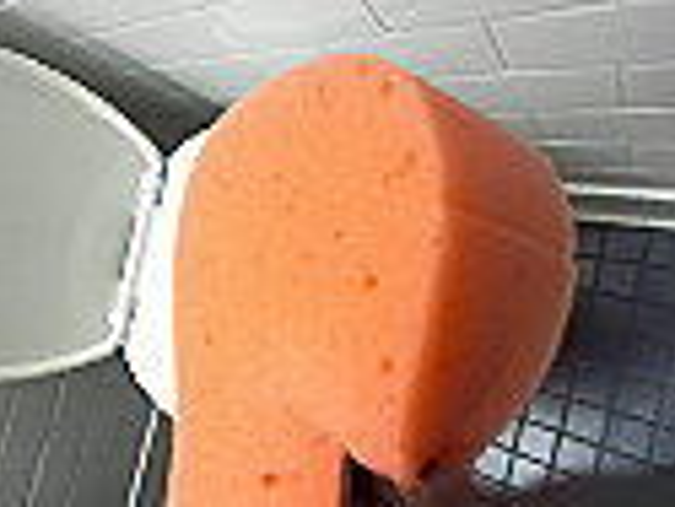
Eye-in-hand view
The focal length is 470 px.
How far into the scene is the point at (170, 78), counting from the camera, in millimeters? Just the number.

739

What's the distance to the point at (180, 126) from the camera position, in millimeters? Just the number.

954

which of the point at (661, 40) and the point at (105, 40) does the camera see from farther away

point at (105, 40)

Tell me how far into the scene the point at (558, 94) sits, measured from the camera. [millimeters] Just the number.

546

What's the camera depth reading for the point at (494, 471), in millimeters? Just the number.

728

